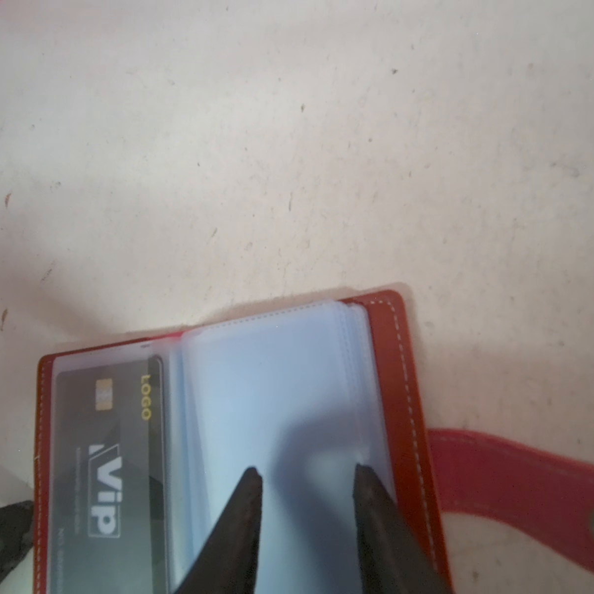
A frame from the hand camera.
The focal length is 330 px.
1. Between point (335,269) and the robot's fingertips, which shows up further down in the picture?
the robot's fingertips
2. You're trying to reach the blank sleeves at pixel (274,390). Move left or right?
left
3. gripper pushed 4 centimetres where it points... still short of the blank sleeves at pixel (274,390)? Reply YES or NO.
NO
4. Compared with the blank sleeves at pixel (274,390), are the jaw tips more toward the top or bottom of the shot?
bottom
